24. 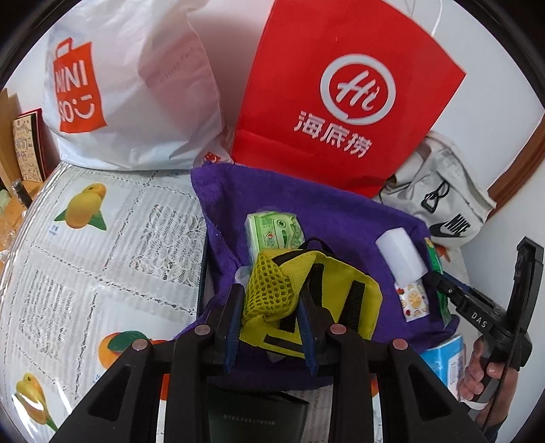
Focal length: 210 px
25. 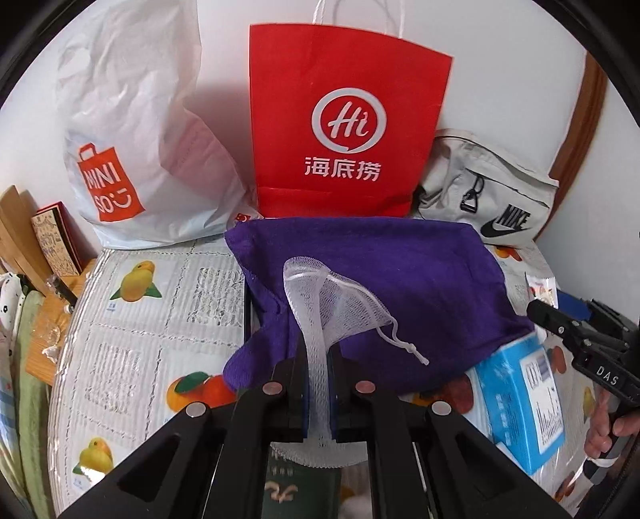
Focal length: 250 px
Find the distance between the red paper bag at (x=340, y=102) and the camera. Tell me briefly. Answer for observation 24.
18.1 cm.
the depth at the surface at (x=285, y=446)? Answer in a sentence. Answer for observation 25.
It's 8.9 cm away.
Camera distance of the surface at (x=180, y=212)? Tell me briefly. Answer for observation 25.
About 25.0 cm from the camera.
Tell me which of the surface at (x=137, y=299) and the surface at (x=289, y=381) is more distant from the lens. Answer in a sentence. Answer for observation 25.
The surface at (x=137, y=299) is the farther one.
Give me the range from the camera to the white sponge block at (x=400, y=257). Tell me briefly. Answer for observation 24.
23.9 cm from the camera.
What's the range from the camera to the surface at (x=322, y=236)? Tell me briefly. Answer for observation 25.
Roughly 31.0 cm from the viewpoint.
